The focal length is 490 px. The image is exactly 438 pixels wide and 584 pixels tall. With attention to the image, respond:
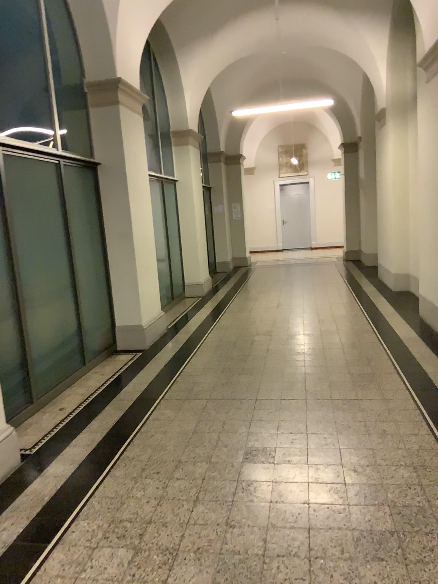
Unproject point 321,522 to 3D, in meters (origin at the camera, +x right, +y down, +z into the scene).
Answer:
(0.50, 1.15, 2.36)

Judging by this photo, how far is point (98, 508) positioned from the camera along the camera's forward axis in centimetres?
260

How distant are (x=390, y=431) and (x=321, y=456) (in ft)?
1.85

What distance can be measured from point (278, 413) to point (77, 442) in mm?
1469

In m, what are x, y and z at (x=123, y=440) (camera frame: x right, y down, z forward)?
(-0.66, 1.08, 3.38)

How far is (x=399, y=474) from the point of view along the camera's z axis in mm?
2691

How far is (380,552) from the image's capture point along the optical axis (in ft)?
6.99

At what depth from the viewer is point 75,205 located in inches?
193

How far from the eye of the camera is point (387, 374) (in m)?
4.25

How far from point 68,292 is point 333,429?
282 cm

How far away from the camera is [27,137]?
13.2 feet

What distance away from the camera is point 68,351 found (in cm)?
471

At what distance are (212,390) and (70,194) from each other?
7.79ft

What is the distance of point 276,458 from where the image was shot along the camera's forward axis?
9.78 ft

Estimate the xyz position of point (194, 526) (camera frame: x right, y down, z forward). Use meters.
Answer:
(-0.12, 1.19, 2.40)

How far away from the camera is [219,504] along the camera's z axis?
2.57m

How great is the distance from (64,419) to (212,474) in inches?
59.4

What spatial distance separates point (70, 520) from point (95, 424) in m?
1.20
